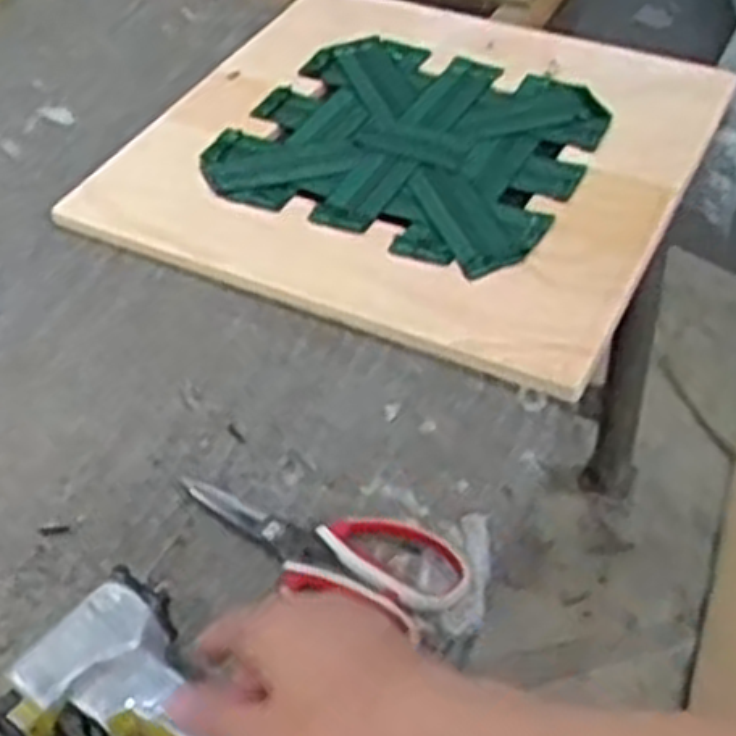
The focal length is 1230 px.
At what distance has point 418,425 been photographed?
805 millimetres

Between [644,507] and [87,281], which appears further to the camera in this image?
[644,507]

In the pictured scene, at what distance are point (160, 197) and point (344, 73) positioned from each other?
0.22 metres

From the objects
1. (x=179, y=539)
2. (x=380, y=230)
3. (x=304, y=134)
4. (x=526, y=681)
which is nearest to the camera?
(x=179, y=539)

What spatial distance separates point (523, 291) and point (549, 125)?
20.3cm

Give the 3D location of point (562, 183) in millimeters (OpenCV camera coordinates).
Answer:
(149, -142, 945)

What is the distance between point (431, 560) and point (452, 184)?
1.115 ft

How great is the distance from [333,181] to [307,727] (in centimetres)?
51.1

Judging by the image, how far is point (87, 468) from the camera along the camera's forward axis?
79.1cm

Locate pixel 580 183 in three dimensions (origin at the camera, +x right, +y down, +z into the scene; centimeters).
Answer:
(16.3, -14.3, 94.8)

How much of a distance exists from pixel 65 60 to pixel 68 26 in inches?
2.28

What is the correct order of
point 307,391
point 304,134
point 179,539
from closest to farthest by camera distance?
1. point 179,539
2. point 307,391
3. point 304,134

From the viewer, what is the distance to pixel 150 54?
115.5cm

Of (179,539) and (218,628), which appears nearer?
(218,628)

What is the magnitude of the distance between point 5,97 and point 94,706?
0.65m

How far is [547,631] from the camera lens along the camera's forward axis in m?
1.27

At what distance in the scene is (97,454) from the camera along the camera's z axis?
0.80 metres

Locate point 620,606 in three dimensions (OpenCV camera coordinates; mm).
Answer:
(259, 244, 1292)

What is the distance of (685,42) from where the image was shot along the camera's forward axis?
206.1 centimetres

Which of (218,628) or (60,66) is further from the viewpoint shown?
(60,66)

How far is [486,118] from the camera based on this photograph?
3.327 feet

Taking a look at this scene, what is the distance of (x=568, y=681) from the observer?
124.3 centimetres

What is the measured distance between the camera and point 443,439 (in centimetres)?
79.6
